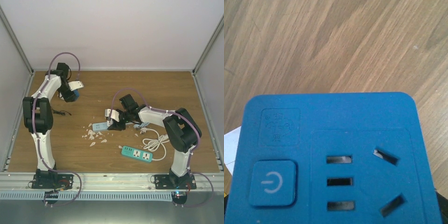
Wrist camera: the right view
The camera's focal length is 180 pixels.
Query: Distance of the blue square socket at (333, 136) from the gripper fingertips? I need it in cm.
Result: roughly 4.8 centimeters
